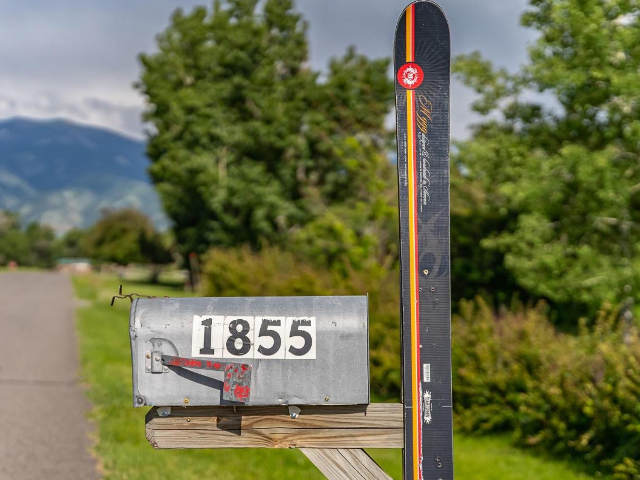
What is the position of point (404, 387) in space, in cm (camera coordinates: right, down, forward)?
(36, 63, 263)

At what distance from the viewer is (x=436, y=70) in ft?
8.82

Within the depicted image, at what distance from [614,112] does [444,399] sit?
38.2ft

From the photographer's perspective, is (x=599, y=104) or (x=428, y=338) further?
(x=599, y=104)

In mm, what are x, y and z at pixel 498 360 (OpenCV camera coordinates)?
(2427, 1644, 8368)

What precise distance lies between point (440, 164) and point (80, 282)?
42.8 meters

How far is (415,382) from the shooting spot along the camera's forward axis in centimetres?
260

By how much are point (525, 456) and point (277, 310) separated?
5.96m

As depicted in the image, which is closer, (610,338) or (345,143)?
(610,338)

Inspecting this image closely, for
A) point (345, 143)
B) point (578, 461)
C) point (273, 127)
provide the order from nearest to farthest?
point (578, 461), point (345, 143), point (273, 127)

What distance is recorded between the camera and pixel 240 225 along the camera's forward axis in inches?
1243

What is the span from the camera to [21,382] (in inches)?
394

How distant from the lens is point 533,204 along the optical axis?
12883mm

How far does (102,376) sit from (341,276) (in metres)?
6.68

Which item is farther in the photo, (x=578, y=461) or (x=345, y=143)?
(x=345, y=143)

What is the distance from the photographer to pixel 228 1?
106ft

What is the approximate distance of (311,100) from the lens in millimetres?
29974

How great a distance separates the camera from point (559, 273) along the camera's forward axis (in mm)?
12747

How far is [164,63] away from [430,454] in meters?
35.5

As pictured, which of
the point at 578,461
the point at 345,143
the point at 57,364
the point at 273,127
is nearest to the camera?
the point at 578,461

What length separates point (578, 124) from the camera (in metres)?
13.4

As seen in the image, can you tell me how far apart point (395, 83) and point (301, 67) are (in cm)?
3062

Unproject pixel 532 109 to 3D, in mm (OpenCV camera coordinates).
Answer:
(5018, -3097, 14589)
